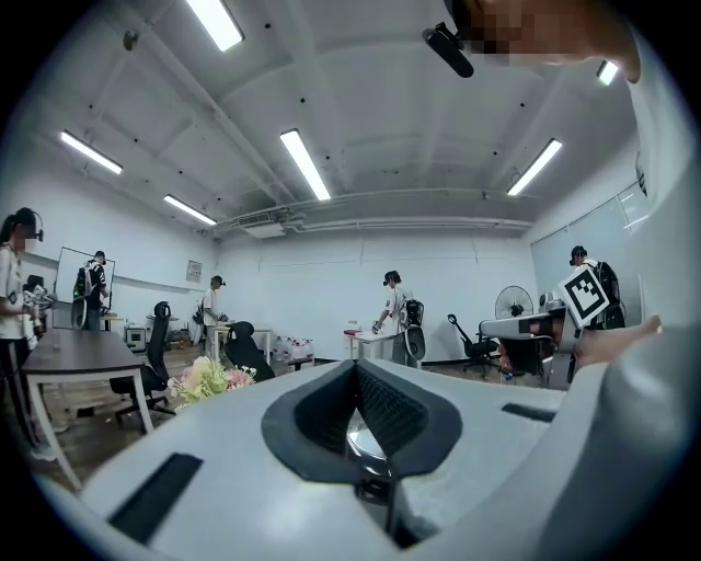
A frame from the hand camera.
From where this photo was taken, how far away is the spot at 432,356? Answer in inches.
118.0
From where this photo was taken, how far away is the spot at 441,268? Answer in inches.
130.0
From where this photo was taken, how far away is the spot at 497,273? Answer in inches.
119.8
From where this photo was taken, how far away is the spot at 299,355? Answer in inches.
114.9
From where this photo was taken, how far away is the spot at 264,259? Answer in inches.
162.2
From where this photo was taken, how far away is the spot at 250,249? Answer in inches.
168.8
